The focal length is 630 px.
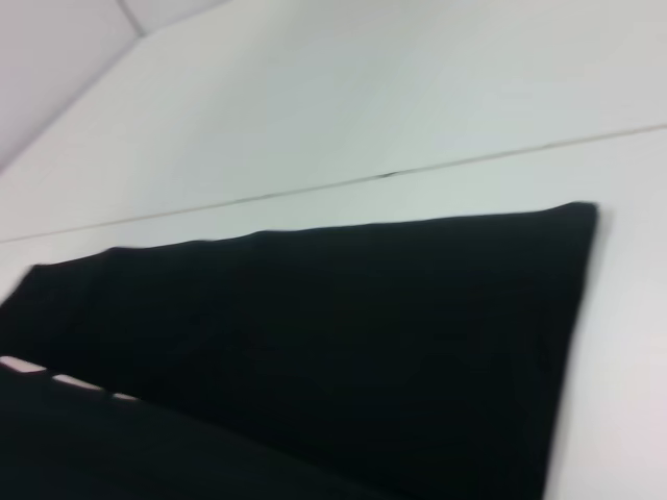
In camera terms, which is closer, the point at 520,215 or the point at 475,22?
the point at 520,215

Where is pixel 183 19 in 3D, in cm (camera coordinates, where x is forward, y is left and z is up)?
(114.5, 28.0, 41.9)

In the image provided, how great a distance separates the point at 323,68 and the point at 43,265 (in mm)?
358

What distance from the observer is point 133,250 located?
567 mm

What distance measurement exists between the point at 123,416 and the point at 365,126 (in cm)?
30.4

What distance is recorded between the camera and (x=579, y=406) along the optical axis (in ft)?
0.905

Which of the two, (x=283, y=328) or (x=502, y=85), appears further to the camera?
(x=502, y=85)

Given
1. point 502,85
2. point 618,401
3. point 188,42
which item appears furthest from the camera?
point 188,42

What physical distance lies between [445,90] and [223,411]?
0.324 m

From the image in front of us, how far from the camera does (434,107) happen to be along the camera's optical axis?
0.519 meters

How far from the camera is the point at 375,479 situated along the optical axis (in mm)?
298

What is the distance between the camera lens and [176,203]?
0.606 m

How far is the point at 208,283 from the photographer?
1.535 ft

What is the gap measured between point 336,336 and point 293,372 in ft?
0.106

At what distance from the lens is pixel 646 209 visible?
34.1 cm

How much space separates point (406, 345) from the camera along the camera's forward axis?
34.7 cm

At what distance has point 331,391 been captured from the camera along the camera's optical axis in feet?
1.126

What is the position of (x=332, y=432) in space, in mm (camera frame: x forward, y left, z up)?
(323, 3, -93)

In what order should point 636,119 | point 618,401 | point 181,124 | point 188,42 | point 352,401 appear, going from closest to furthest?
point 618,401
point 352,401
point 636,119
point 181,124
point 188,42

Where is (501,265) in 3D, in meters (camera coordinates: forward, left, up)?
(0.357, -0.092, -0.007)

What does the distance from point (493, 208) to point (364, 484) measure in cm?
18.6

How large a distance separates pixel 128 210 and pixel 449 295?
1.320 feet

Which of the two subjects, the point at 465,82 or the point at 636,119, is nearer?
the point at 636,119
